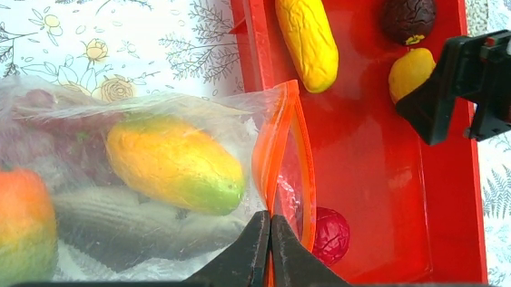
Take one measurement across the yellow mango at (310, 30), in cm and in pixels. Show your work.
Real span ≈ 4.8 cm
Opposite edges: (284, 39), (328, 24)
Span in pixels = √((328 − 284)² + (39 − 24)²) = 46 px
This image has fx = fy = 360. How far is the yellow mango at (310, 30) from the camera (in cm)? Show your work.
Distance from the camera = focal length × real span / span in pixels = 360 × 4.8 / 46 = 37.6 cm
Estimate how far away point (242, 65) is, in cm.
36.9
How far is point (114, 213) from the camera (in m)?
0.29
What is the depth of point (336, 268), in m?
0.44
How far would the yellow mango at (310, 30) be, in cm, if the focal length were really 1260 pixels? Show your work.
Distance from the camera = focal length × real span / span in pixels = 1260 × 4.8 / 46 = 131.5 cm
